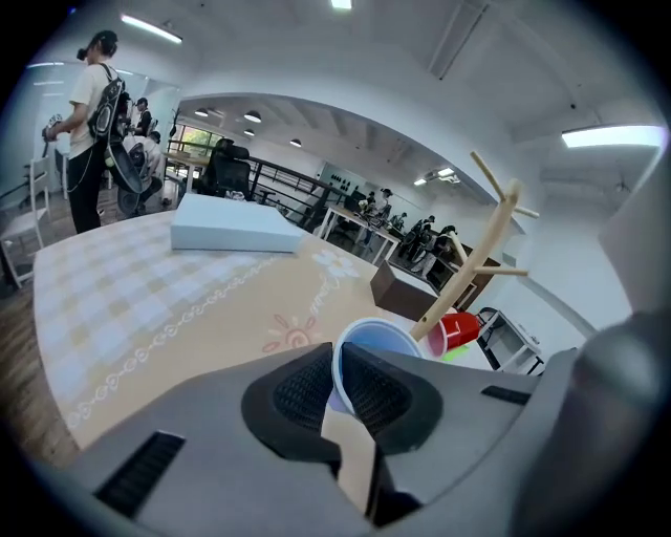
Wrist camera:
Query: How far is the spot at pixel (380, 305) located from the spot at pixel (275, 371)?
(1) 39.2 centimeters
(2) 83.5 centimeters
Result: (1) 39.2 centimeters
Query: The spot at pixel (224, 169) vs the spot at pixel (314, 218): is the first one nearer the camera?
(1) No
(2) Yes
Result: (2) Yes
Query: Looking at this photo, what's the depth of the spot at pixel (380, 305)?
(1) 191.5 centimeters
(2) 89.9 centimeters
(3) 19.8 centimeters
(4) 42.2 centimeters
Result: (4) 42.2 centimeters
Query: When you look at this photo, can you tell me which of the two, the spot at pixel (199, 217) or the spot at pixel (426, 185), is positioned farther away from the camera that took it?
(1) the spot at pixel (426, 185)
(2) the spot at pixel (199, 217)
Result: (1) the spot at pixel (426, 185)
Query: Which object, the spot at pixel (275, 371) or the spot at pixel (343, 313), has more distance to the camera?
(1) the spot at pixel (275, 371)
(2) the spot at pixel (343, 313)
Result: (2) the spot at pixel (343, 313)
